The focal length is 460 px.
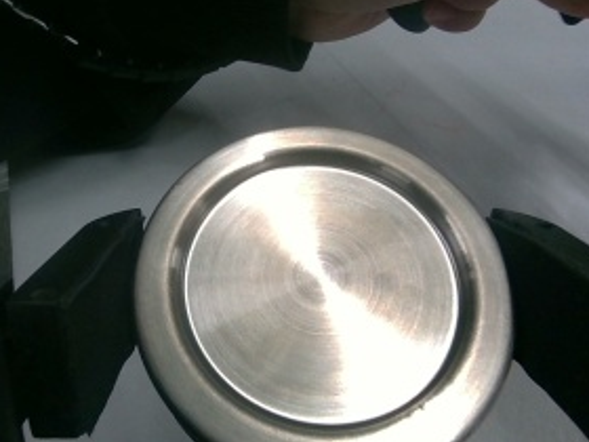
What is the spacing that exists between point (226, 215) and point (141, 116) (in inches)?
6.25

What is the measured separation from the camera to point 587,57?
29.6cm

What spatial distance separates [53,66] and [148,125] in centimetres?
5.4

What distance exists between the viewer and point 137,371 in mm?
166

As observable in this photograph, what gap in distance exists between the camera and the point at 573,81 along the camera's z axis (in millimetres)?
280

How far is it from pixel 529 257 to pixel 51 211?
206mm

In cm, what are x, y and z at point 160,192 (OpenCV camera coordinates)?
(-6.6, -1.4, 22.2)

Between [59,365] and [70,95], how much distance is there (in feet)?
0.60

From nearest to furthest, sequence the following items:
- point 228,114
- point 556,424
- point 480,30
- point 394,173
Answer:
point 394,173
point 556,424
point 228,114
point 480,30

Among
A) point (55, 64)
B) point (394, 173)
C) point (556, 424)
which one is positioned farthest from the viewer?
point (55, 64)

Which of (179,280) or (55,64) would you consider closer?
(179,280)

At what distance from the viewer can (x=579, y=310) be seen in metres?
0.07

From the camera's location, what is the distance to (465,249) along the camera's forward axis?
0.08 meters

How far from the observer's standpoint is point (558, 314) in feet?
0.26

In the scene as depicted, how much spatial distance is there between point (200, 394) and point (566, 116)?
0.27 m

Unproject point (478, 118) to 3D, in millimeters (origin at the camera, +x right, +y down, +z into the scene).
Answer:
(102, -57, 257)

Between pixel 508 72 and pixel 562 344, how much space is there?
0.829ft

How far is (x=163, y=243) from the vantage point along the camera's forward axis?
0.08 metres

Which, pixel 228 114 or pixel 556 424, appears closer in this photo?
pixel 556 424

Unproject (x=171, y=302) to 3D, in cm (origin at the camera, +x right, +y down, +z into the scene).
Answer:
(-2.0, 1.3, 7.5)

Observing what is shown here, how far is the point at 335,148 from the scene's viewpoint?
0.09 metres

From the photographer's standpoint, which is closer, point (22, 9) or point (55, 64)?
point (22, 9)

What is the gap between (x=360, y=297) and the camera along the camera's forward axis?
79 mm
